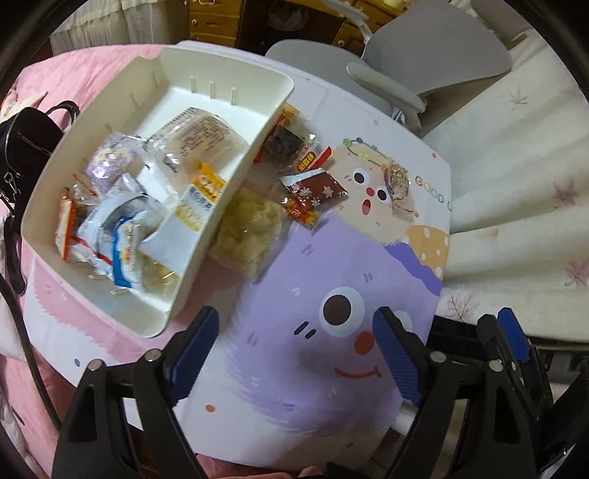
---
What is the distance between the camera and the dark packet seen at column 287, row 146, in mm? ~261 mm
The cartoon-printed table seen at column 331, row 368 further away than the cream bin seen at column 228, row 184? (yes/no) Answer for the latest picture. yes
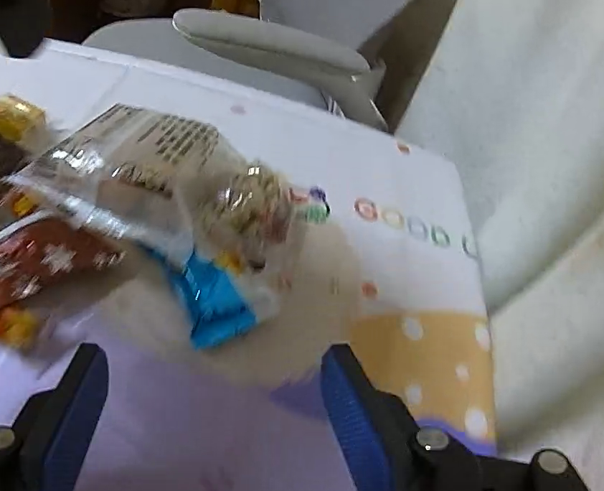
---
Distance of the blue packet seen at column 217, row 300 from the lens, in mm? ~209 mm
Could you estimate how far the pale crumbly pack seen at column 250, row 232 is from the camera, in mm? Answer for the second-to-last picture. ~239 mm
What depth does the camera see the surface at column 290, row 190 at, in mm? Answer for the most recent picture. ~305 mm
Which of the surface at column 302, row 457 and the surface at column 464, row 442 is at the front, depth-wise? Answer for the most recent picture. the surface at column 302, row 457
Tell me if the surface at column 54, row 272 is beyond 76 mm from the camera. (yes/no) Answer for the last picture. yes
